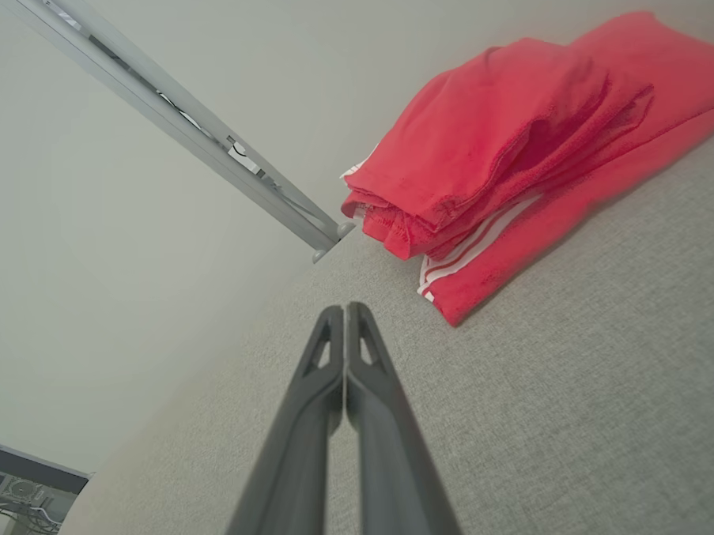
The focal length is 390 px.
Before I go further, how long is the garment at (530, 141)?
I'd say 0.226 meters.
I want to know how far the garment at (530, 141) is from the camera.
Estimated at 0.225 meters.
